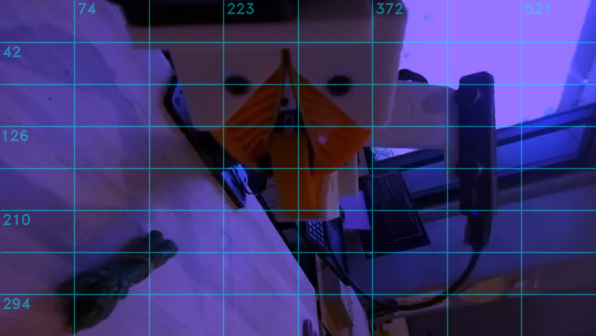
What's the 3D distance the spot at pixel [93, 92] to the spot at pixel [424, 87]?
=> About 29.1 cm.
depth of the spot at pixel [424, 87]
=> About 31.0 cm.
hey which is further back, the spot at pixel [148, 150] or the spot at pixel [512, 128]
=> The spot at pixel [512, 128].
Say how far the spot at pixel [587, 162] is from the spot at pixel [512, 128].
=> About 62.0 cm.
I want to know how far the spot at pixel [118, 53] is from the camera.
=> About 33.4 cm.
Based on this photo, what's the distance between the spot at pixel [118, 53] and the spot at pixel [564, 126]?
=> About 320.9 cm.
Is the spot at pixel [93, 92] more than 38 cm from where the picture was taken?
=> No.
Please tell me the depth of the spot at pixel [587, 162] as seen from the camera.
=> About 264.0 cm.
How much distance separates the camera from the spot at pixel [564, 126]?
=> About 260.7 cm.
